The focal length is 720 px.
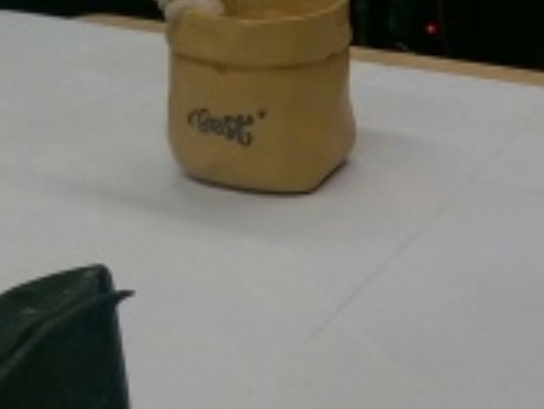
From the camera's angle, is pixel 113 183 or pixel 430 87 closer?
pixel 113 183

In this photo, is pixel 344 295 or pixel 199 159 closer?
pixel 344 295

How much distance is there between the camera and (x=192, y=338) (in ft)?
0.775

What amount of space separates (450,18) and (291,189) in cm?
192.0

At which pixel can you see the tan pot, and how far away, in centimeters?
(262, 90), 30.3 centimeters

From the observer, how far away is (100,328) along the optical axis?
0.087 m

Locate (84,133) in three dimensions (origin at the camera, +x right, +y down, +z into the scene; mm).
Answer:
(-97, -37, 415)

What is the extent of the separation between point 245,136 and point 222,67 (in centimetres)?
2.9

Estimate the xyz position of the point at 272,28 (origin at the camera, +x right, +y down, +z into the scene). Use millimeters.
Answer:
(2, -69, 293)

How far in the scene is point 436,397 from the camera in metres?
0.197

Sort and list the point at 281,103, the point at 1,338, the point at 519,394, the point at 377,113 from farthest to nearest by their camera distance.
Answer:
the point at 377,113 > the point at 281,103 > the point at 519,394 > the point at 1,338

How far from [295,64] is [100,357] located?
228mm

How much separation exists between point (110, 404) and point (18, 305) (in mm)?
16

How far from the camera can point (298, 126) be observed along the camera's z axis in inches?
12.26

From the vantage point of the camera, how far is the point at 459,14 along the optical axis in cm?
204.2

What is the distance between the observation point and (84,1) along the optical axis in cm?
164.8

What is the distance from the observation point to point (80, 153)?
389 mm

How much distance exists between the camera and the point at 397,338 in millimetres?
224
